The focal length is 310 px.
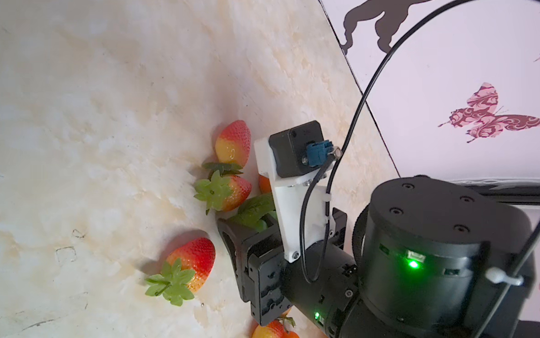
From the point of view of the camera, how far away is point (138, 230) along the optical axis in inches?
9.45

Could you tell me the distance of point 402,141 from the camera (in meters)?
0.854

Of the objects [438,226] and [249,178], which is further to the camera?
[249,178]

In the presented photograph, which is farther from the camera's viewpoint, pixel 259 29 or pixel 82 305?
pixel 259 29

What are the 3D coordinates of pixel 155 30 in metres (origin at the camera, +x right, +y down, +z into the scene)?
(-0.101, -0.112, 0.266)

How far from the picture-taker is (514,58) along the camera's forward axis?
0.618 metres

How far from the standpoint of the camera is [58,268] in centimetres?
19.0

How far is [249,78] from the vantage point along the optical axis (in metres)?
0.371

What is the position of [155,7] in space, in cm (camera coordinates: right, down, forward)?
(-10.2, -13.1, 26.8)

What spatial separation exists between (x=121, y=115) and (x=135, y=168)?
0.134 ft

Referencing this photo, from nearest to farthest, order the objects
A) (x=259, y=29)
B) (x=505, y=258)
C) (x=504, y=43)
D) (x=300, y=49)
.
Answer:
(x=505, y=258) → (x=259, y=29) → (x=300, y=49) → (x=504, y=43)

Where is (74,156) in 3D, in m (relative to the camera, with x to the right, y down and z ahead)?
(-0.140, -0.008, 0.204)

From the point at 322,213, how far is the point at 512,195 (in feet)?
2.877

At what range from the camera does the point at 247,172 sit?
1.170ft

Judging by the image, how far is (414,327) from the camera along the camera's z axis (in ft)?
0.531

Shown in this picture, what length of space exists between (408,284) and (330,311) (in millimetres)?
71

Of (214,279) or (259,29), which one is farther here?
(259,29)

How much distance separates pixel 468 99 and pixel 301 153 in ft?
2.127

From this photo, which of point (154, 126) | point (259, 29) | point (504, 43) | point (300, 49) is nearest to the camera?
point (154, 126)

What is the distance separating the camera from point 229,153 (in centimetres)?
29.8

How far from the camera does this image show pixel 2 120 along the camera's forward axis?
0.172 m

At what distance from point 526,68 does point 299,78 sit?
1.497 feet

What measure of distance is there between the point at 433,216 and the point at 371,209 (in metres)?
0.028
